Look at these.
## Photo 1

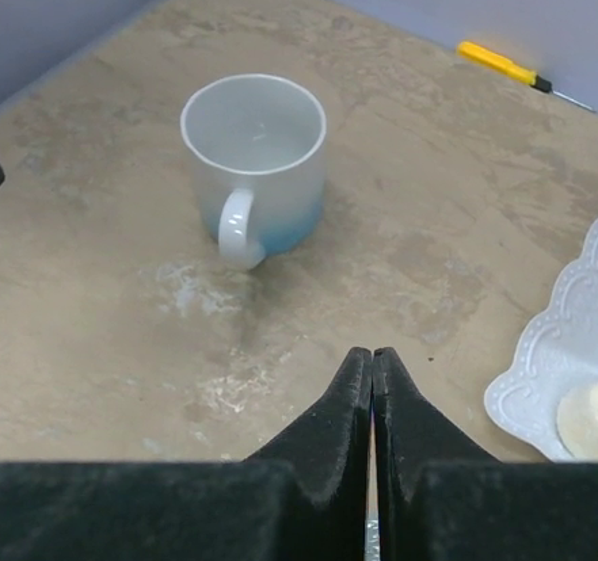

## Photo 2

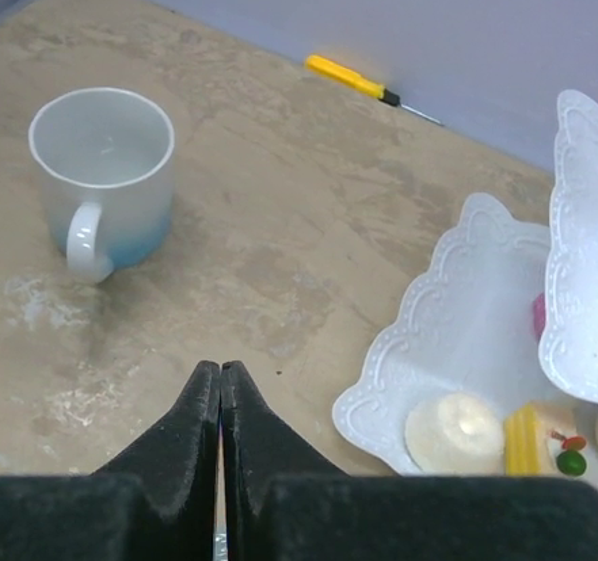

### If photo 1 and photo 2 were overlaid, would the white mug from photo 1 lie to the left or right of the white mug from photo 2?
Right

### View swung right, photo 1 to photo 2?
Yes

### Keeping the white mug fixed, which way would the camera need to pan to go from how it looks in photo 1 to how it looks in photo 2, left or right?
Right

